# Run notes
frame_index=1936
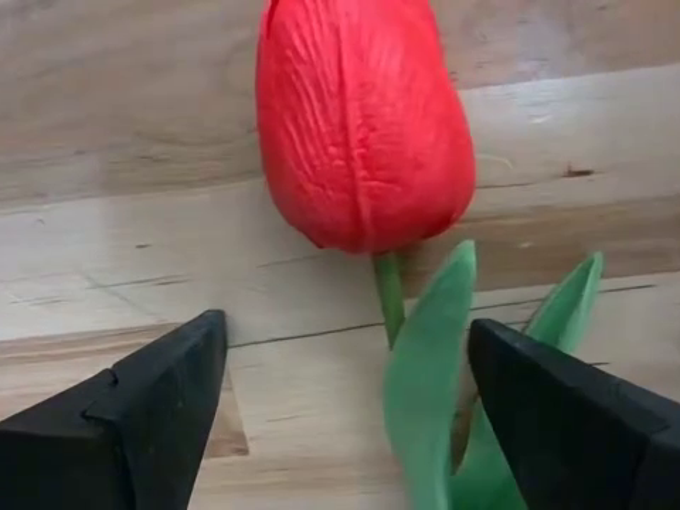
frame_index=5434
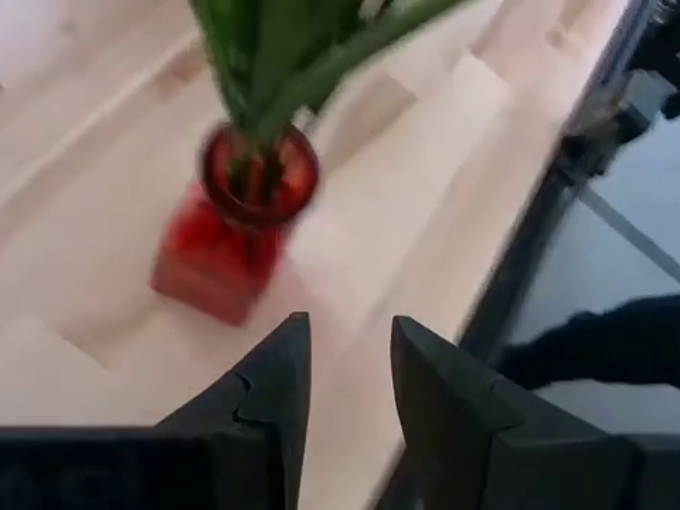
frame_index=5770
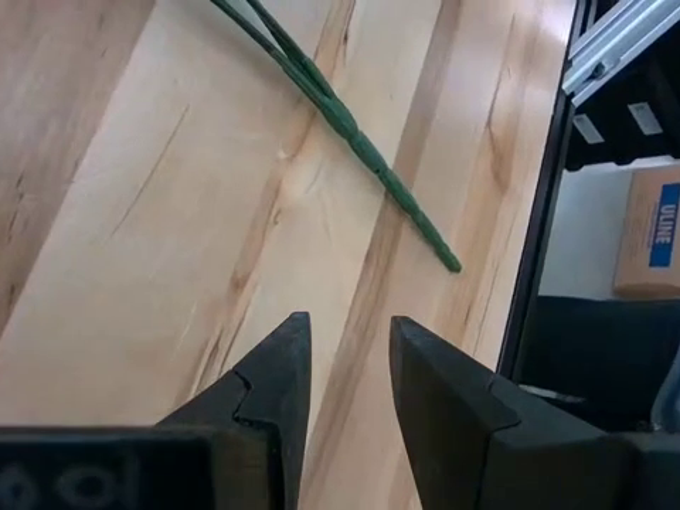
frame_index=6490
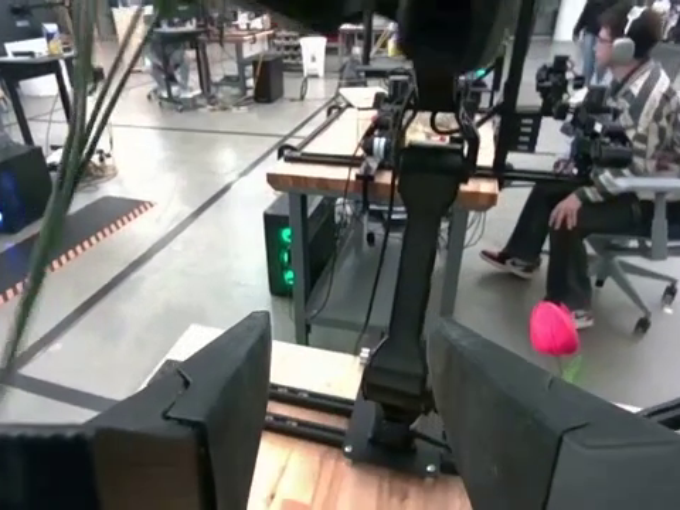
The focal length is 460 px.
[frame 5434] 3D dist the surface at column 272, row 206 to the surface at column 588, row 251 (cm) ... 165.5
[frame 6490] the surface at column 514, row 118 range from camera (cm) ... 148.4
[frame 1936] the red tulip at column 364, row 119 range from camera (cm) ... 6.8
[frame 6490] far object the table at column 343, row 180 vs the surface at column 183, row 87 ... surface at column 183, row 87
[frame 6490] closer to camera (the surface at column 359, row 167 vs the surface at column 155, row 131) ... surface at column 359, row 167
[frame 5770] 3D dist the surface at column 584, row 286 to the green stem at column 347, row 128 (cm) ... 252.8
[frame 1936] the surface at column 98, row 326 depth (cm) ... 10.2
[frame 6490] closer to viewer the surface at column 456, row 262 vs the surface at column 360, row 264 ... surface at column 456, row 262
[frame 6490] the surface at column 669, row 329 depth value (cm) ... 220.5
